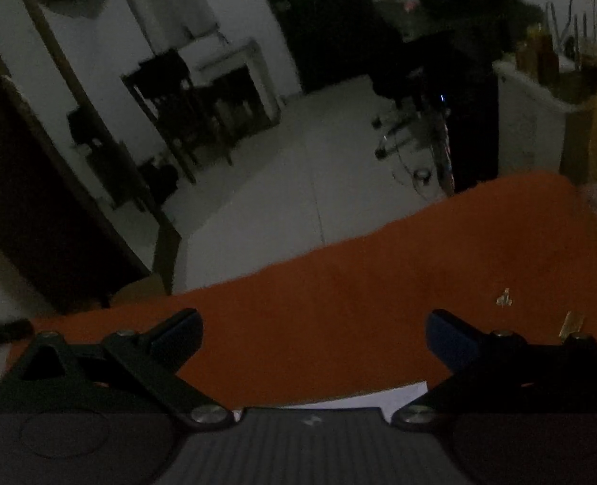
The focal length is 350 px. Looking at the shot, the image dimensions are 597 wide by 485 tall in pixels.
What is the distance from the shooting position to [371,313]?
0.71 meters

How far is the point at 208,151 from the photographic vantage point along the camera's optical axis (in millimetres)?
2822

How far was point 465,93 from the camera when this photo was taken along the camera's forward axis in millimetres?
1120

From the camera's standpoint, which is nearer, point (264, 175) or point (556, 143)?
point (556, 143)

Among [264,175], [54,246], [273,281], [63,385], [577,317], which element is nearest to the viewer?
[63,385]

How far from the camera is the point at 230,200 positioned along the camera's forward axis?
2269mm

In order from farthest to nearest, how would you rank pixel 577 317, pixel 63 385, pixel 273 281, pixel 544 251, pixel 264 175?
pixel 264 175
pixel 273 281
pixel 544 251
pixel 577 317
pixel 63 385

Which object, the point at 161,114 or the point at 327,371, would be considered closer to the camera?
the point at 327,371

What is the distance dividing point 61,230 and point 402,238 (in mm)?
1342

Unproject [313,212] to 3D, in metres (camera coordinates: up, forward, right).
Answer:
(0.153, 1.819, 0.076)

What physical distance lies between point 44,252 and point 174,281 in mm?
762

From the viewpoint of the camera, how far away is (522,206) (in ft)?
2.29

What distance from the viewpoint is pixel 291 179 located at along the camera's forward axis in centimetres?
213.0

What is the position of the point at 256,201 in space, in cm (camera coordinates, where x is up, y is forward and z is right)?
(24.7, 212.4, -25.4)

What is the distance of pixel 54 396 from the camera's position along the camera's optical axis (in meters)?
0.06

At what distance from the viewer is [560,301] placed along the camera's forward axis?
21.03 inches

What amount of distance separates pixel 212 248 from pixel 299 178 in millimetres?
658

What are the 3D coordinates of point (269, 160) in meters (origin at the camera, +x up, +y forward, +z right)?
(0.564, 2.419, -0.206)

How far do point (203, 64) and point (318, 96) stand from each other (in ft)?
3.34

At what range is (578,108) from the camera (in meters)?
0.62

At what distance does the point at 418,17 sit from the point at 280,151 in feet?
4.73

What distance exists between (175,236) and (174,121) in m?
0.88

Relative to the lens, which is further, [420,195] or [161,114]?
[161,114]
